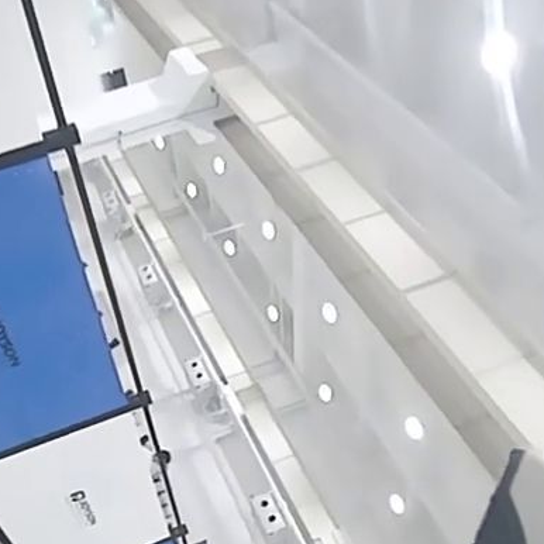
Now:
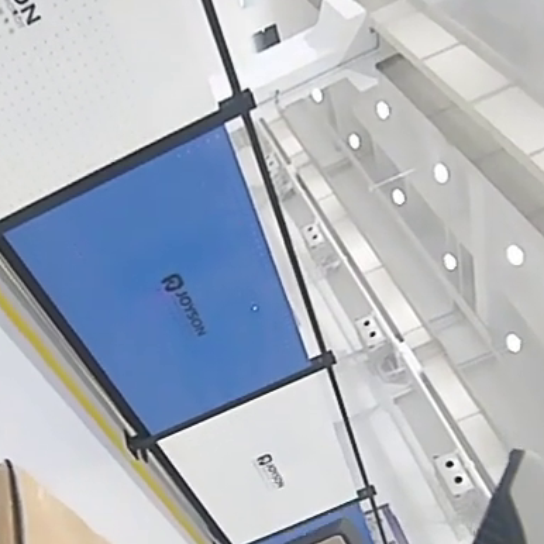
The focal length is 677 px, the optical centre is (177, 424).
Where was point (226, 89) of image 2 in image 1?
[50, 121]
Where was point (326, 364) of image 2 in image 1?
[142, 402]
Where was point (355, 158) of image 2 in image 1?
[191, 207]
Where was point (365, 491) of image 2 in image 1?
[177, 529]
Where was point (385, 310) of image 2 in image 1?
[212, 353]
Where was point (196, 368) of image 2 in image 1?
[11, 399]
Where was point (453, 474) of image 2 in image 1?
[267, 513]
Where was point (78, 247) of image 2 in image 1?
out of view
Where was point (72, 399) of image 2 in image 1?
out of view
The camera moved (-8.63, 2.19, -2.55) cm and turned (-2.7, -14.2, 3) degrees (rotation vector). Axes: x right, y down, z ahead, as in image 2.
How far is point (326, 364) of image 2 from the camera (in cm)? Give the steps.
In image 1: (142, 402)
Lens distortion: small
Without the rotation = (142, 402) rotated by (2.7, 14.2, -3) degrees = (310, 367)
Disparity in x = 310 - 326 = -16 px
Pixels from centre = 310 - 177 = 133 px
Depth = (focal length * move right - pixels from centre * move ahead) / disparity = (677 * (-8.63) - 133 * (-2.55)) / (-16) = (-5842.51 - (-339.15)) / (-16) = -5503.36 / (-16) = 344.0 cm
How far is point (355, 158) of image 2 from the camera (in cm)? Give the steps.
In image 1: (191, 207)
Lens distortion: small
Without the rotation = (191, 207) rotated by (2.7, 14.2, -3) degrees = (352, 158)
Disparity in x = 352 - 355 = -3 px, too small to triangulate
Estimated depth ~ 750.7 cm
